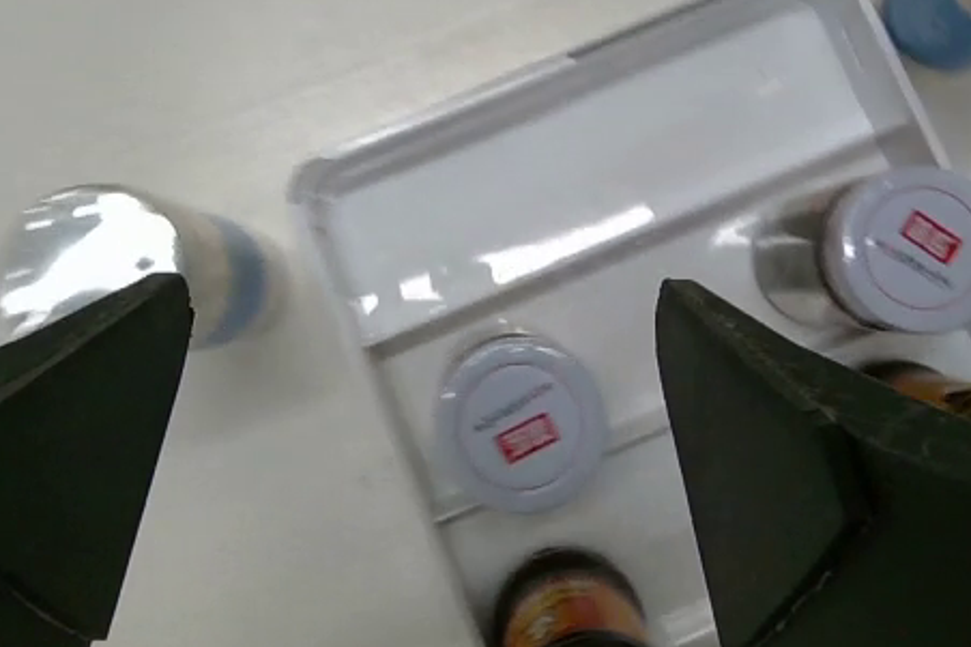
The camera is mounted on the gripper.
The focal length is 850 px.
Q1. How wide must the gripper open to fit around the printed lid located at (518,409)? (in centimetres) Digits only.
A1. 5.9

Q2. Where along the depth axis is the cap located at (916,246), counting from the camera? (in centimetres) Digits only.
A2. 30.1

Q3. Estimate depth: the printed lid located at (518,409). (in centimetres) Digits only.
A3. 29.7

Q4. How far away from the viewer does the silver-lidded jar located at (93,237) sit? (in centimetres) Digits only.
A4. 26.3

